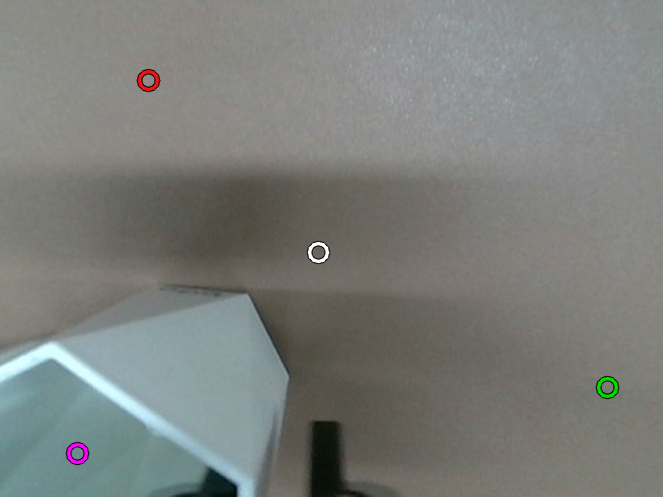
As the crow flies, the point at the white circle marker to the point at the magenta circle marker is 9.2 cm.
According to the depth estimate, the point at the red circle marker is 19.6 cm from the camera.
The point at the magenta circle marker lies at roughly 17.7 cm from the camera.
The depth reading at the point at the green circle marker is 20.2 cm.
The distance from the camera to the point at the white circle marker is 20.2 cm.
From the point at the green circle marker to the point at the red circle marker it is 17.5 cm.
